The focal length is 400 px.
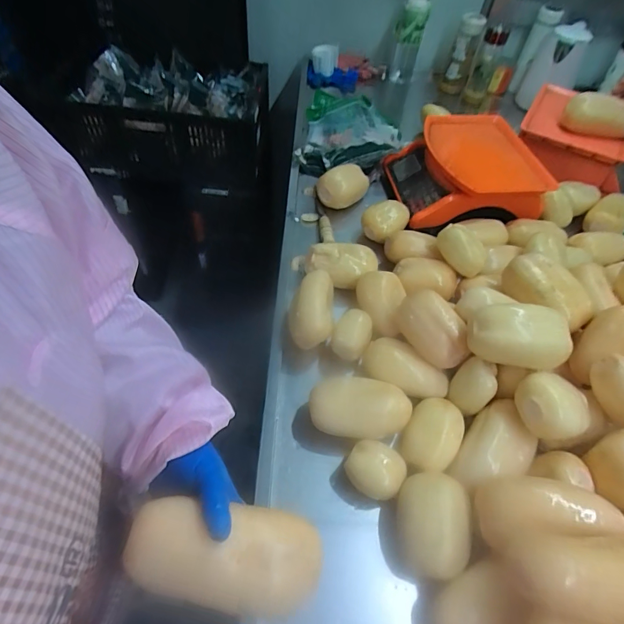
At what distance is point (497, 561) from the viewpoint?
43.6 centimetres

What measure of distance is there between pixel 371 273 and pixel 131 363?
0.42 m

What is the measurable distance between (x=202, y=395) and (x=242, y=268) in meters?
1.06

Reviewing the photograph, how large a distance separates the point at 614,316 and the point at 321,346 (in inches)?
16.84

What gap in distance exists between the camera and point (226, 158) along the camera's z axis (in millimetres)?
1167

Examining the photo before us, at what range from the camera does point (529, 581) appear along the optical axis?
35.9 cm

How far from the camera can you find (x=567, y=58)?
1.10 m

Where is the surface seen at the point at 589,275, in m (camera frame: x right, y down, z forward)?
(0.446, -0.059, 0.646)

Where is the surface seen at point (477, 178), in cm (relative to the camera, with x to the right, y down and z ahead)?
(43.9, -35.3, 106.4)

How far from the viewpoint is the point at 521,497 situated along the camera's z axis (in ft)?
1.43

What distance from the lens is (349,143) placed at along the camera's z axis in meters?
0.96

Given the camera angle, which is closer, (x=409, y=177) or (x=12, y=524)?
(x=12, y=524)

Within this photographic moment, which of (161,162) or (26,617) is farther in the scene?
(161,162)

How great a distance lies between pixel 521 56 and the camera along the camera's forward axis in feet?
3.97

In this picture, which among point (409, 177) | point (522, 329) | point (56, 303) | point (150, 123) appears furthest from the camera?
point (150, 123)

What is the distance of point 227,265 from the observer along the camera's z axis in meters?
1.41

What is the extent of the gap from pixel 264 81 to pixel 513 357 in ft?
3.59

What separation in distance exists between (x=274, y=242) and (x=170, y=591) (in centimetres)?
113.9

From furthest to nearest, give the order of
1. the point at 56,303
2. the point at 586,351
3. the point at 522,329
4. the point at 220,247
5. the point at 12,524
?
the point at 220,247 → the point at 586,351 → the point at 522,329 → the point at 56,303 → the point at 12,524

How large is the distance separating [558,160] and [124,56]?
3.756 feet

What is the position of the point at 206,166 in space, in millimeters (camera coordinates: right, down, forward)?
(-307, -422, 1166)

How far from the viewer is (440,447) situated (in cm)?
51.1

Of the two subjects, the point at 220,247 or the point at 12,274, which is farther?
the point at 220,247
